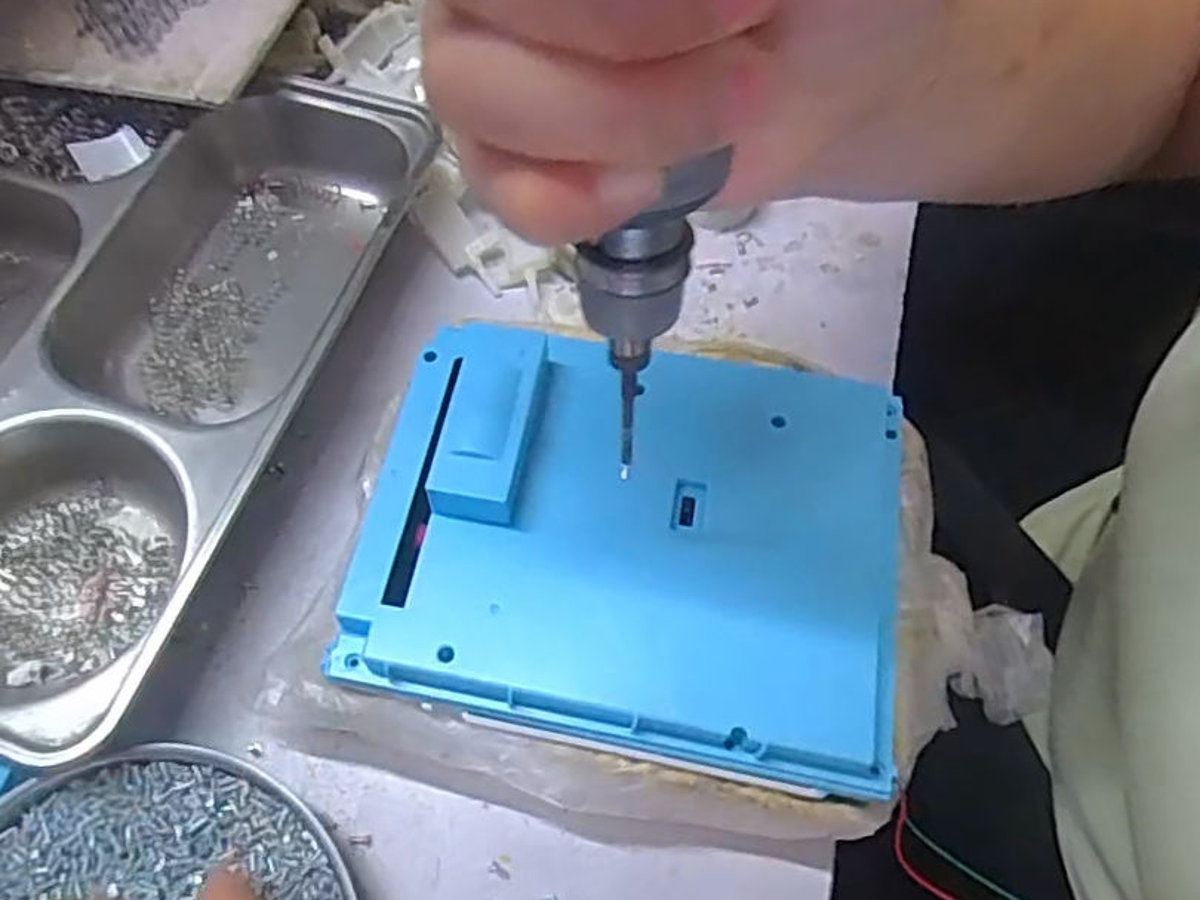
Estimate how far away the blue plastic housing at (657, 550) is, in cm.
24.9
